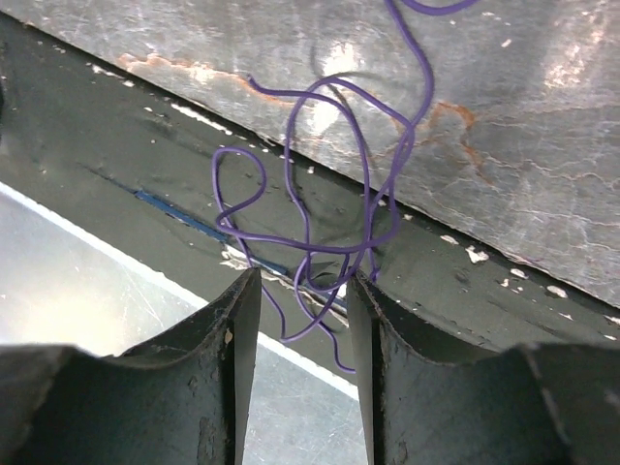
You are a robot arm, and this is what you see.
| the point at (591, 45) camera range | 10.2 centimetres |
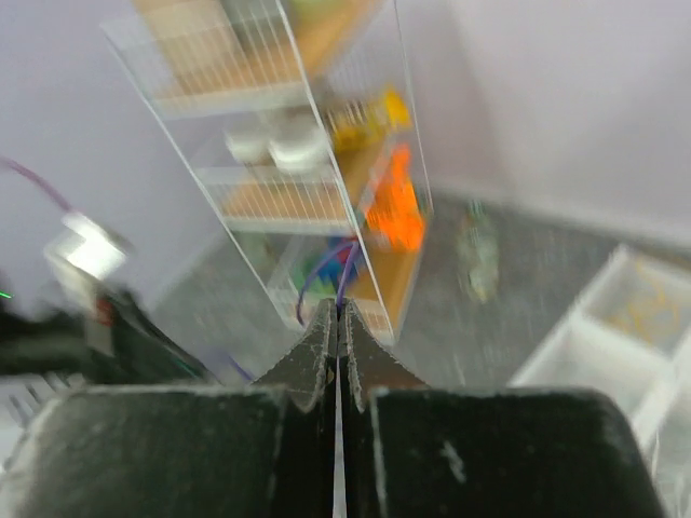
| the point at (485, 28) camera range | 62.1 centimetres |
